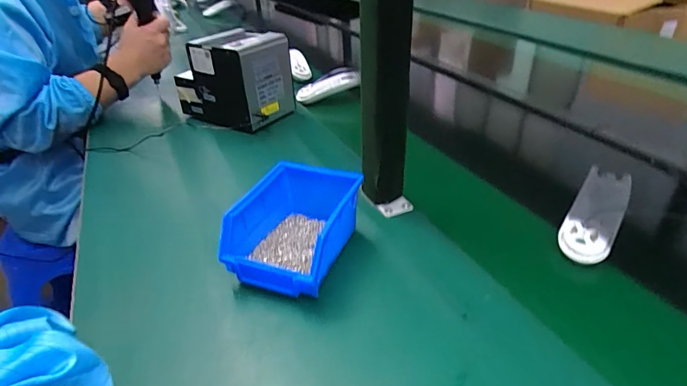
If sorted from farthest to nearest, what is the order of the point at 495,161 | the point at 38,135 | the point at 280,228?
the point at 495,161, the point at 38,135, the point at 280,228

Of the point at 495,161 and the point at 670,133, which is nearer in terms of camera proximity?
the point at 670,133

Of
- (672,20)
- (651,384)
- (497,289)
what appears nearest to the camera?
(651,384)

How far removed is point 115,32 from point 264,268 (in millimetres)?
963

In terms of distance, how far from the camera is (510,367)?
1.112 ft

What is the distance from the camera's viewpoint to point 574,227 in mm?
455

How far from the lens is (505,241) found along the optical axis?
0.512 metres

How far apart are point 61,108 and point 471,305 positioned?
2.383 ft

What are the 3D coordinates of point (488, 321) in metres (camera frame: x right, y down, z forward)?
(0.135, 0.119, 0.378)

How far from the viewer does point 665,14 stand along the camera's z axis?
1.495 m

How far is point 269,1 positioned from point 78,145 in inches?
55.58

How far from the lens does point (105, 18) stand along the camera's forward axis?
42.65 inches

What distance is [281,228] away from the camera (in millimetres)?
494

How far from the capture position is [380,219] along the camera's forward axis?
0.516 metres

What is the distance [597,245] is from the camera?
438mm

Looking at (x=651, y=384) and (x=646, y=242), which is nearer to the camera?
(x=651, y=384)

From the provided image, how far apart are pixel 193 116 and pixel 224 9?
1.155 meters

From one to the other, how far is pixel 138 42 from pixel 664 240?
1.354m

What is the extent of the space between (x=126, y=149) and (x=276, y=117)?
0.256 meters

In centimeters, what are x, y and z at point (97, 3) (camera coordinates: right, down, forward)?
(-61.2, -47.2, 106.8)

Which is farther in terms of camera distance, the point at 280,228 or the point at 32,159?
the point at 32,159

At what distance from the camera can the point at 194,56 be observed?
71.9 cm

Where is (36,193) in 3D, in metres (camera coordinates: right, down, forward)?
(-0.602, 0.002, 0.838)
